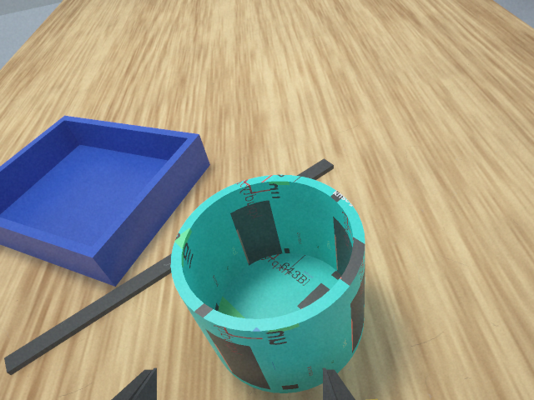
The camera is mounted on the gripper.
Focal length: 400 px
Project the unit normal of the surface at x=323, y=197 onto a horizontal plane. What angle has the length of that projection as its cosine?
1 degree
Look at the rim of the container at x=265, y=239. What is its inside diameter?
7.3 centimetres
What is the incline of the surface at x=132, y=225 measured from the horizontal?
90 degrees
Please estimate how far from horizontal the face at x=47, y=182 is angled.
0 degrees
